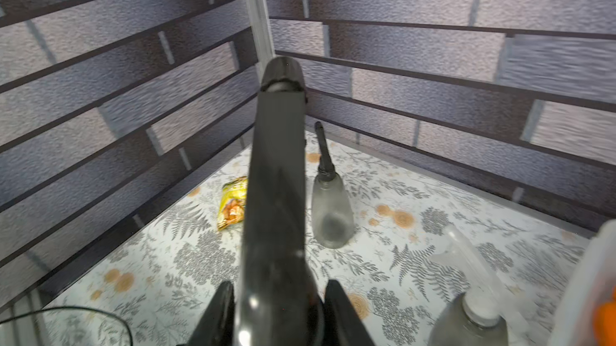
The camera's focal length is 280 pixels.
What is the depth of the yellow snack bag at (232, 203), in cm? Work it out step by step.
Physical size: about 9.8 cm
Edges: (230, 224), (235, 179)
Apparent size = sqrt((235 - 230)^2 + (224 - 179)^2) = 45 px
Distance = focal length * physical size / apparent size = 280 * 9.8 / 45 = 61.0 cm
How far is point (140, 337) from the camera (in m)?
0.470
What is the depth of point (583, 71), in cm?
41.3
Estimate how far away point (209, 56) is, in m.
0.724
